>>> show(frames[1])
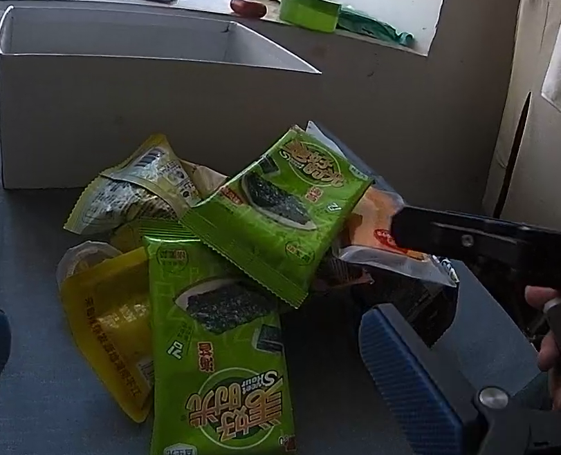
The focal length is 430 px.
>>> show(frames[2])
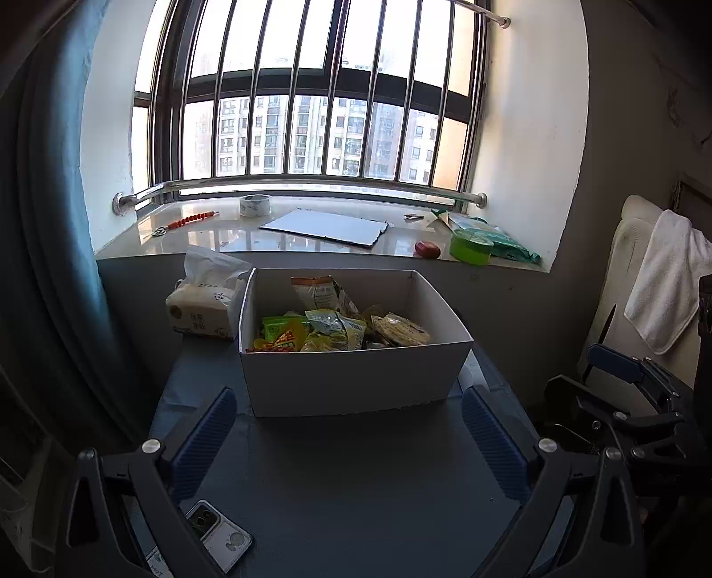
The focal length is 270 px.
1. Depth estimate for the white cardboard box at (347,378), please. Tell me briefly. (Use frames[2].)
313 millimeters or so.
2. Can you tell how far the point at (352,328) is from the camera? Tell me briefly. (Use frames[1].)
About 303 millimeters from the camera.
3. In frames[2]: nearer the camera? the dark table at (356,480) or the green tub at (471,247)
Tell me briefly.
The dark table is in front.
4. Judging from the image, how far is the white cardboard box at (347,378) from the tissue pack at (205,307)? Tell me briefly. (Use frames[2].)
Roughly 271 millimeters in a straight line.
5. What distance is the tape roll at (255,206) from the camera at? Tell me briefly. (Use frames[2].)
Around 686 millimeters.
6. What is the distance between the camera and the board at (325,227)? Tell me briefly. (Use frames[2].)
About 634 millimeters.
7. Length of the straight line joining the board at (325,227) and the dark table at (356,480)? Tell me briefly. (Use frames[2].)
Estimated: 539 millimeters.
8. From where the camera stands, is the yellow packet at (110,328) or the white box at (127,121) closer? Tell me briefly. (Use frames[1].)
The yellow packet, by the look of it.
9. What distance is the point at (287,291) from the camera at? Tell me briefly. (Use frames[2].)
Depth: 458 millimeters.
